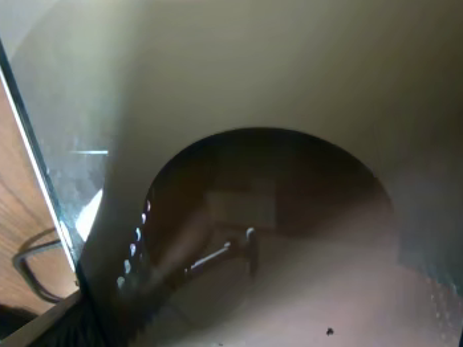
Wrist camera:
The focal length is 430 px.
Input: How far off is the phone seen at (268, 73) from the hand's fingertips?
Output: about 0.056 m
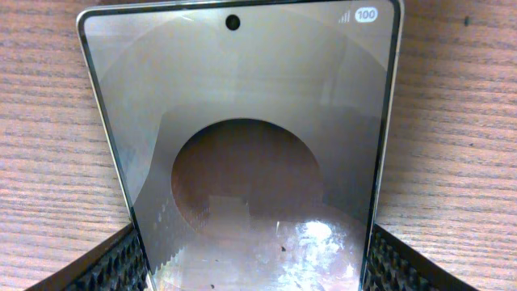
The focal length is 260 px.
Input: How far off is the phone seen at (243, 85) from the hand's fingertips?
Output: about 0.056 m
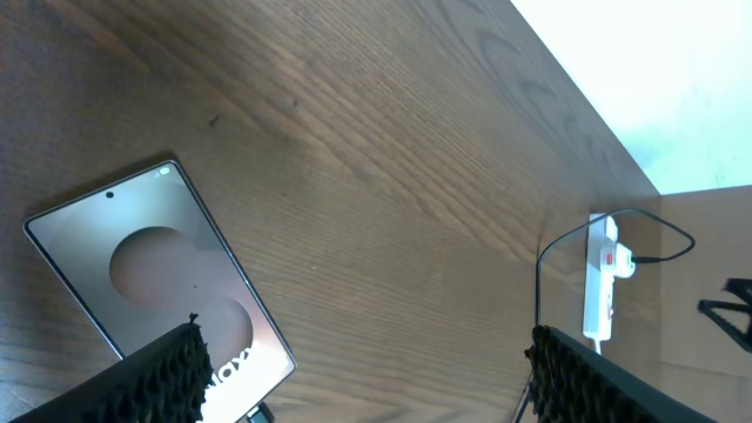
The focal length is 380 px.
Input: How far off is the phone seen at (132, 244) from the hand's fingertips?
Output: about 0.176 m
